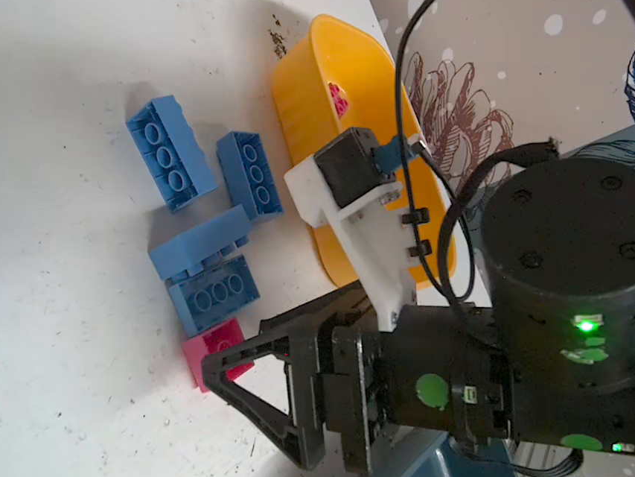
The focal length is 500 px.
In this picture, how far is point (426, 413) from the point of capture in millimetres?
234

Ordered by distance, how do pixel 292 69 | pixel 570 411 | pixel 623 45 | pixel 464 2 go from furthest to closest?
pixel 464 2, pixel 623 45, pixel 292 69, pixel 570 411

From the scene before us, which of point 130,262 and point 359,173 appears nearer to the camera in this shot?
point 359,173

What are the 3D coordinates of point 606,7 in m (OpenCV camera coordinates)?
(0.352, -0.266, 0.636)

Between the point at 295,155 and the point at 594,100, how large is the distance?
0.442 meters

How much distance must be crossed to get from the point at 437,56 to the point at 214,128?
1.592ft

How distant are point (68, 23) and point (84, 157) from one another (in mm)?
88

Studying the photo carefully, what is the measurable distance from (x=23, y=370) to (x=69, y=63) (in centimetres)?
17.7

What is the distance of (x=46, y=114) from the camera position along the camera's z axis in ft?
0.925

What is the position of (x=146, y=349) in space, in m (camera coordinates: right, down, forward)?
(-0.100, 0.060, 0.287)

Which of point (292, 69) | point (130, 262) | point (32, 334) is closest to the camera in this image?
point (32, 334)

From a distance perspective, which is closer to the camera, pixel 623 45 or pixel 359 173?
pixel 359 173

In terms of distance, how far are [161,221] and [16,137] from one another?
0.310 ft

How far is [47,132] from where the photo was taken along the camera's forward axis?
0.915ft

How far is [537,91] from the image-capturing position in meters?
0.700

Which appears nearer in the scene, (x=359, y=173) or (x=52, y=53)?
(x=359, y=173)

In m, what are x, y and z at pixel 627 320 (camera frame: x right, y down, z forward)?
(0.091, 0.022, 0.154)

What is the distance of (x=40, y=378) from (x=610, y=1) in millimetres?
713

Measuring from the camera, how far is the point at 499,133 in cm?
74.0

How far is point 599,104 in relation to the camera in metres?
0.663

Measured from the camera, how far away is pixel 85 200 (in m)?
0.285

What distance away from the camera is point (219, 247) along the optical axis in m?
0.314

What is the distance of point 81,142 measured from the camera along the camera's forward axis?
29.4 cm
